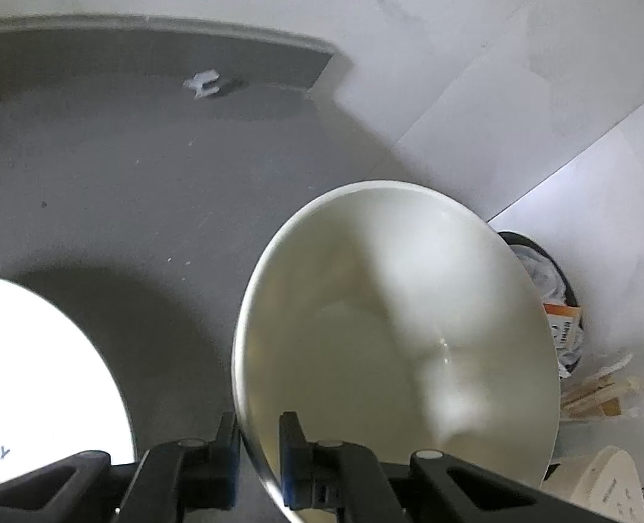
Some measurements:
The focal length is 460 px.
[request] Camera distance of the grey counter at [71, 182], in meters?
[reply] ~0.243 m.
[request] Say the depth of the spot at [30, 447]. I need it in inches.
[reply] ~6.4 in.
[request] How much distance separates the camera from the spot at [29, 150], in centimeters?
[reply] ~23.9 cm.
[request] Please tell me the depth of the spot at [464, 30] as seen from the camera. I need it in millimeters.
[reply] ~383 mm.
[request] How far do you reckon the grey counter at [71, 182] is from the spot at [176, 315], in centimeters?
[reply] ~10.8 cm.
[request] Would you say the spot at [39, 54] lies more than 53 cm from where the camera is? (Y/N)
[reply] N.
